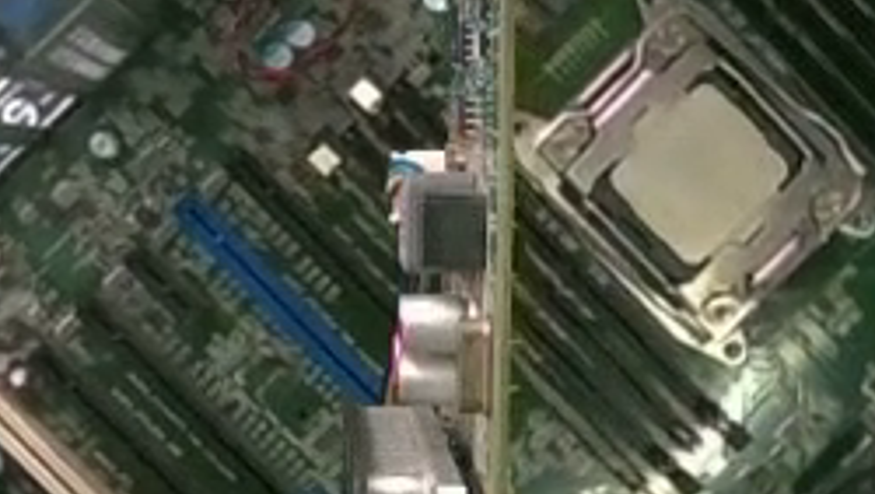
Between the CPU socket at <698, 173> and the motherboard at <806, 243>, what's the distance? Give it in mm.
40 mm
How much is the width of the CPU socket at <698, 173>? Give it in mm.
84 mm
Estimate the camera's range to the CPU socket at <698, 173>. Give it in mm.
411 mm
